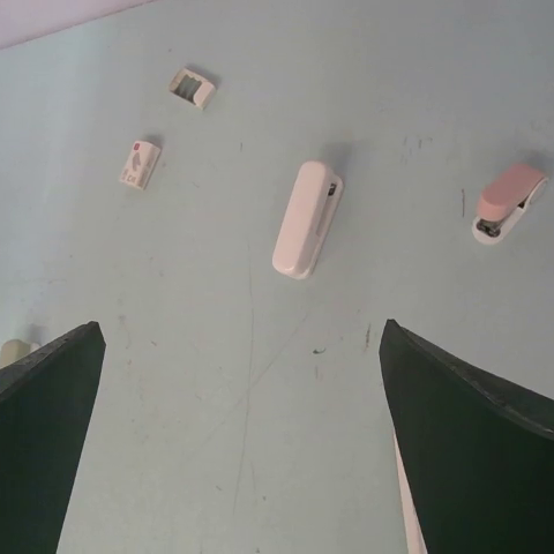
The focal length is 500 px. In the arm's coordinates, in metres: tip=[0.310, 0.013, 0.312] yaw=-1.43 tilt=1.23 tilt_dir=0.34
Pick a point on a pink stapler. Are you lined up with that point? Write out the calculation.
Pink stapler: pixel (511, 195)
Spot straight below the gripper: (416, 389)
Gap right in the image ≈ 0.089 m
Gap up in the image ≈ 0.134 m
Image right, in the arm's axes = (cos(yaw), sin(yaw)) = (cos(-1.43), sin(-1.43)) = (0.140, -0.990)
Image up, in the arm's axes = (-sin(yaw), cos(yaw)) = (0.990, 0.140)
Move = gap right × image right + gap up × image up = 0.089 × (0.140, -0.990) + 0.134 × (0.990, 0.140) = (0.145, -0.069) m
Target = tip + move = (0.310, 0.013) + (0.145, -0.069) = (0.455, -0.056) m
Distance to move = √(0.145² + (-0.069)²) = 0.161 m
Lined up (within 0.02 m)? 0.161 ≥ 0.02, so no
